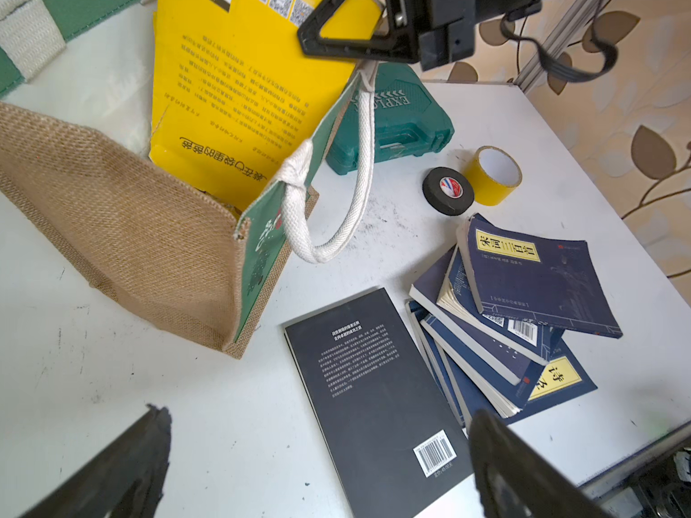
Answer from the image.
If this image were rotated 180 degrees, which side of the gripper would the black book at (x=394, y=438) be on, right or left? Format: JSON
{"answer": "left"}

Which half of the frame is the better place to drop a tool that must not touch the navy book at (x=532, y=277), left or right? Format: JSON
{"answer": "left"}

If air were blown at the canvas bag at (x=188, y=264) from the outside inward toward the photo's middle, which way would the canvas bag at (x=188, y=264) be pushed, left or right? Format: JSON
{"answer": "right"}

Drawing a vertical line through the black book at (x=394, y=438), how many of the navy book at (x=532, y=277) and the black book at (x=394, y=438) lie strictly to its left in the picture: none or one? Format: JSON
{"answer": "none"}

If a loop walks image rows from top to bottom, which of the black book at (x=394, y=438) or the navy book at (x=532, y=277) does it hit first? Format: JSON
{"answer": "the navy book"}

